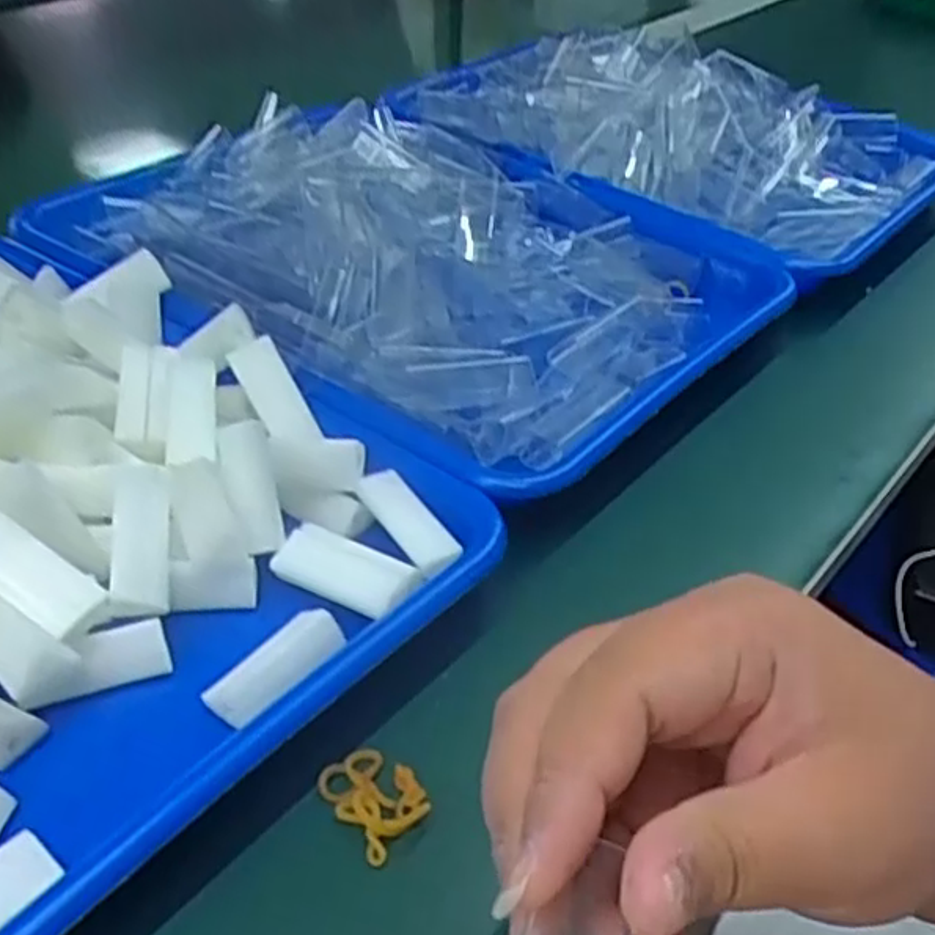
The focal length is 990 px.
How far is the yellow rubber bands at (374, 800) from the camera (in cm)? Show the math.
Opposite edges: (321, 772), (387, 861)
Actual span ≈ 3.3 cm
Span in the image = √((387 − 321)² + (861 − 772)²) = 111 px
Depth = focal length × actual span ÷ span in the image = 990 × 3.3 ÷ 111 = 29.4 cm
